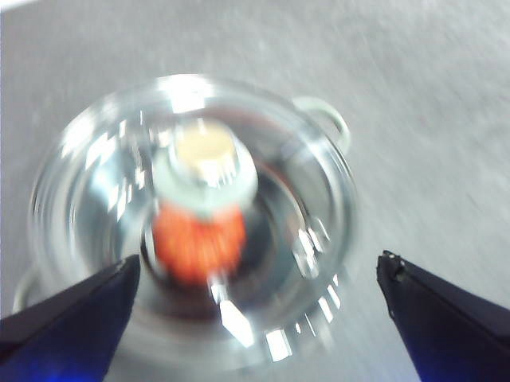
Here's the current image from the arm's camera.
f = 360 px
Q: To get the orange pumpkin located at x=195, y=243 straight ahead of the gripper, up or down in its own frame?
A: down
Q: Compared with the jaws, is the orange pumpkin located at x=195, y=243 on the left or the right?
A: left
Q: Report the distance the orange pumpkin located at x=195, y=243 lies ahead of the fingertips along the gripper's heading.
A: 15.1 centimeters
